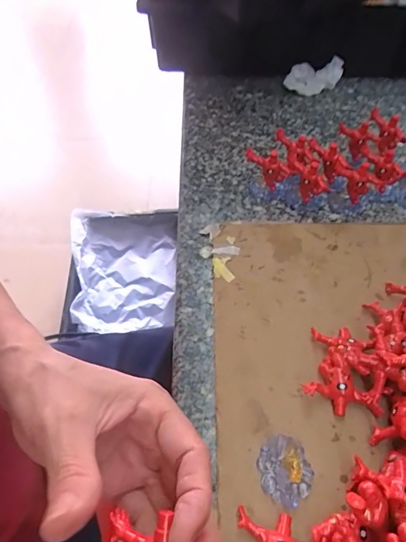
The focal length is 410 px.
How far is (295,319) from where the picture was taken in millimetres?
322

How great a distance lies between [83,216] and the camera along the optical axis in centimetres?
117.3

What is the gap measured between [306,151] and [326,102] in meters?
0.17

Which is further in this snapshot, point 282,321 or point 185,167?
point 185,167

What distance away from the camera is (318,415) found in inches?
10.77

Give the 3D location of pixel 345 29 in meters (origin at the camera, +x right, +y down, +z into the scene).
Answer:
(0.180, -0.305, 0.523)

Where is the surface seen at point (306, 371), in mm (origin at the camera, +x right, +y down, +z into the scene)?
(73, 71, 293)

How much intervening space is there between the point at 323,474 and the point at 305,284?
14.4cm

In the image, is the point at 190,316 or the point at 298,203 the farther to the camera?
the point at 298,203

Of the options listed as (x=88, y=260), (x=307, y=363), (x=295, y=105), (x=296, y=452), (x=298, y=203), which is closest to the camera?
(x=296, y=452)

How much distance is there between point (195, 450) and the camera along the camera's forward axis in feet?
0.61

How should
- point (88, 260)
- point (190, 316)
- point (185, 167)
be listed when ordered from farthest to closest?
point (88, 260) → point (185, 167) → point (190, 316)

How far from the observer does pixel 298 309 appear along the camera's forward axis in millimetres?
328

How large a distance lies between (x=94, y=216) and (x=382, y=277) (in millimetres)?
967

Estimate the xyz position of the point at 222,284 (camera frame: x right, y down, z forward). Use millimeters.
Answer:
(17, 11, 343)

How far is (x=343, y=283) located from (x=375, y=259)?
0.04m

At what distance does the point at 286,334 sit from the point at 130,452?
0.15 meters

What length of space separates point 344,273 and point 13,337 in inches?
10.01

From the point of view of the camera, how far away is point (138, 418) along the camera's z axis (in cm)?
20.1

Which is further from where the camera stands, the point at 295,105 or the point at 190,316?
the point at 295,105

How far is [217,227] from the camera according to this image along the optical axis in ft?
1.26

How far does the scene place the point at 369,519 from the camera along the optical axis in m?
0.21

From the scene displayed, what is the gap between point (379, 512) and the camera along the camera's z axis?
0.688 feet
